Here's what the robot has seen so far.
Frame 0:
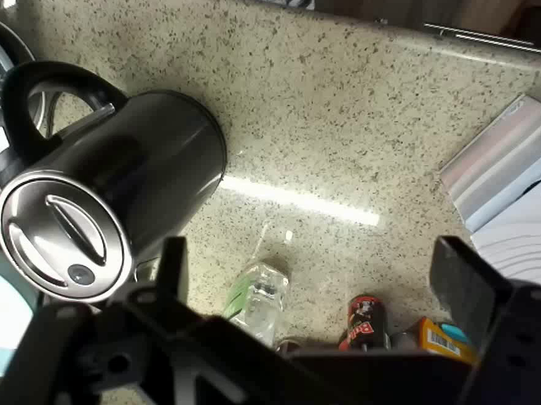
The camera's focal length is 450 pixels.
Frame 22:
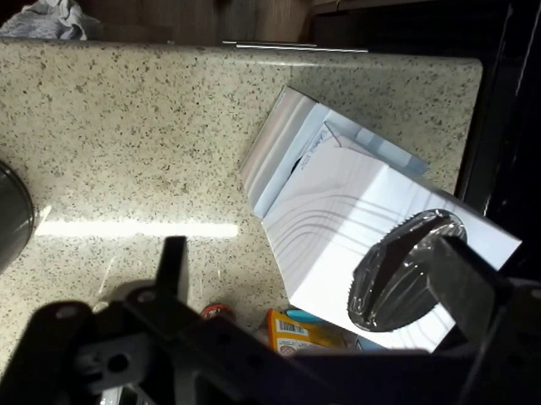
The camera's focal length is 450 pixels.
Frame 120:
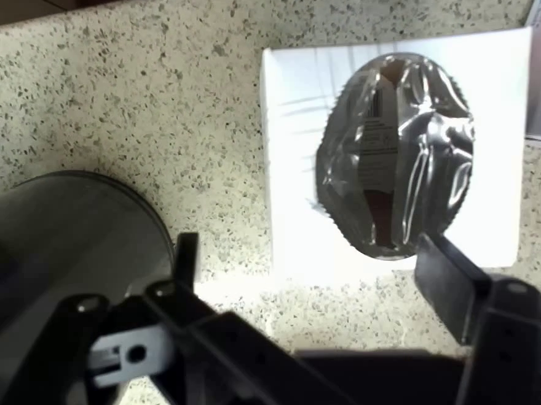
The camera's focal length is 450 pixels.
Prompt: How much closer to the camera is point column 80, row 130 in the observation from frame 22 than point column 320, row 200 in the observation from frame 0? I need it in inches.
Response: 3.2 inches.

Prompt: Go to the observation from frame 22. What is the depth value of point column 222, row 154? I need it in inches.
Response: About 20.5 inches.

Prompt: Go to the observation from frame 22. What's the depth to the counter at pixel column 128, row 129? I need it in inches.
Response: About 19.3 inches.

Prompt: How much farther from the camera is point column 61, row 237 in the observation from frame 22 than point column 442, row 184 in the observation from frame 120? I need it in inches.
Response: 12.4 inches.

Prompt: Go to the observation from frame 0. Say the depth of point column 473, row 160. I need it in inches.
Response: About 18.5 inches.

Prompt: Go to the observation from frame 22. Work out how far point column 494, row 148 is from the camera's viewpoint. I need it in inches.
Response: About 21.4 inches.

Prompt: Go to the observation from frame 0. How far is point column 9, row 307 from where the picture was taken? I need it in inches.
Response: About 26.8 inches.

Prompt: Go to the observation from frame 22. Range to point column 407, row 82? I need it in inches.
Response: About 20.6 inches.

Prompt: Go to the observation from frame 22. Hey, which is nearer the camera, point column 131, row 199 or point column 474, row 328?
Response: Point column 474, row 328.

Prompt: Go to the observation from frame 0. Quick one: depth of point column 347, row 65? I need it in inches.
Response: About 19.3 inches.

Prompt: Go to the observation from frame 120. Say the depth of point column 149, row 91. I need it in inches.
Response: About 12.8 inches.

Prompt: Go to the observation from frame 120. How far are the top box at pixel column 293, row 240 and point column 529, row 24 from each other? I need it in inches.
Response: About 9.2 inches.

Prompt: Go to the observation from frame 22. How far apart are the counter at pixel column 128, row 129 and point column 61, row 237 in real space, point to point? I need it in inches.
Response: About 6.2 inches.

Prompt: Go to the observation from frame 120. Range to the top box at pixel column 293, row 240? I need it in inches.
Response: About 8.4 inches.

